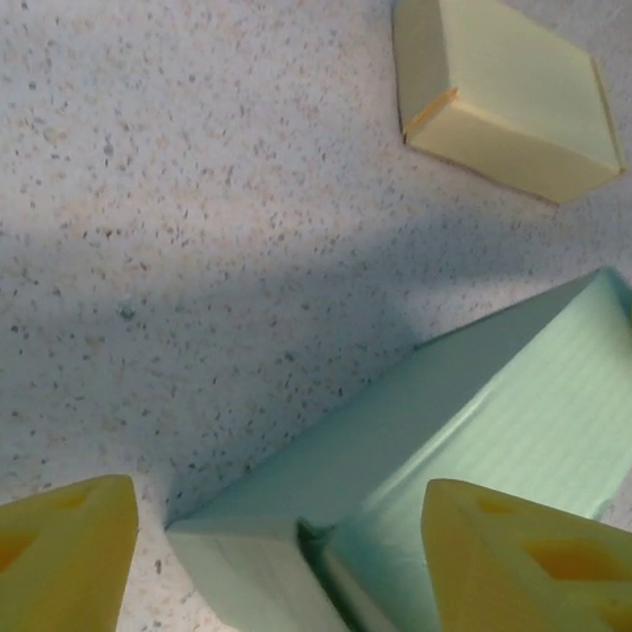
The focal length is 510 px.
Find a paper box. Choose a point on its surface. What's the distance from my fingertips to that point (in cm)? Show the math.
Where the fingertips would meet: pixel (279, 503), depth ≈ 9.3 cm
Paper box: pixel (502, 98), depth ≈ 29.4 cm
Ahead = object depth - fingertip depth = 29.4 - 9.3 = 20.1 cm
Right of the fingertips ≈ 13.1 cm
Down from the fingertips ≈ -16.0 cm
Total distance = √(ahead² + right² + down²) = √(20.1² + 13.1² + (-16.0)²) = 28.8 cm
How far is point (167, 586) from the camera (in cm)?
17.7
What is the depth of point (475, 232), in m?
0.311
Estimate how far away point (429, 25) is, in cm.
29.7
